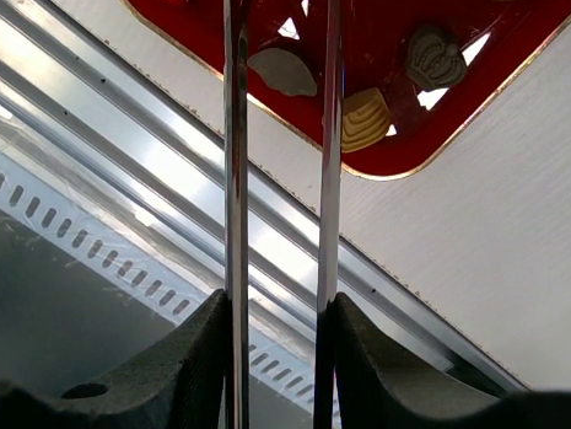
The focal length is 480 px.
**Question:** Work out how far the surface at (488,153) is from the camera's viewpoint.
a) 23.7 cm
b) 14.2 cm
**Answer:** a)

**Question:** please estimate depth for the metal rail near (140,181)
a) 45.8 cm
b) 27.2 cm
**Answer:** b)

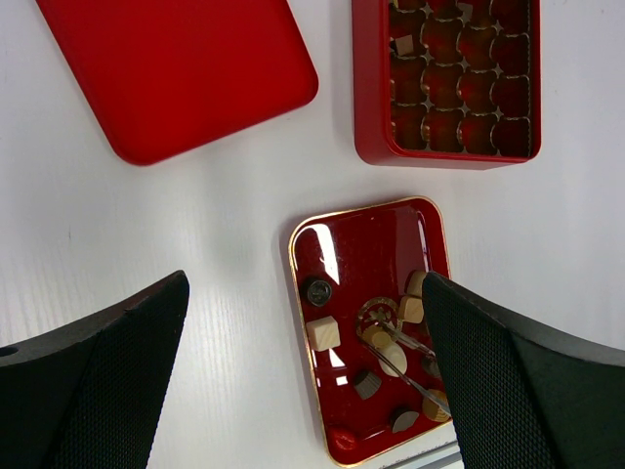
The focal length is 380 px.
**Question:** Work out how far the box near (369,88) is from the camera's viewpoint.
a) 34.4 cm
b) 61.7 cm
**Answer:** a)

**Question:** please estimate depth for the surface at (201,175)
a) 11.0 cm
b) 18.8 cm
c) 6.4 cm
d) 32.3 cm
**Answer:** d)

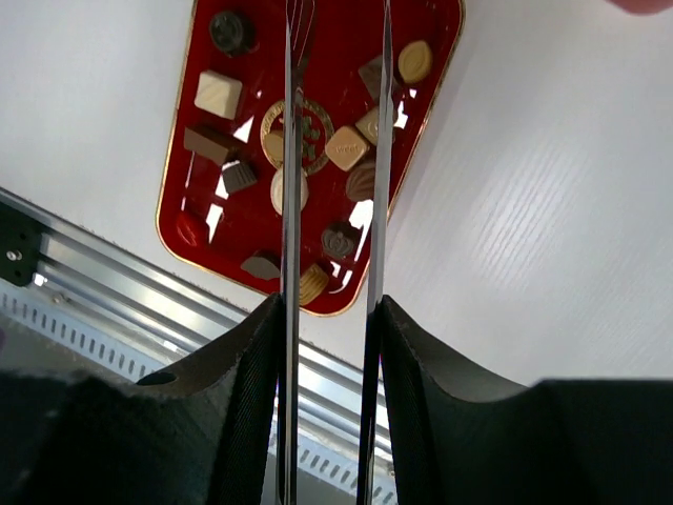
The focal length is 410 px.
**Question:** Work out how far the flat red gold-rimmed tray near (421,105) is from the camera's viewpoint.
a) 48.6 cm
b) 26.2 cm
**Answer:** b)

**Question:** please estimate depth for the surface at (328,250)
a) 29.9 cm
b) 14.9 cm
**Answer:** a)

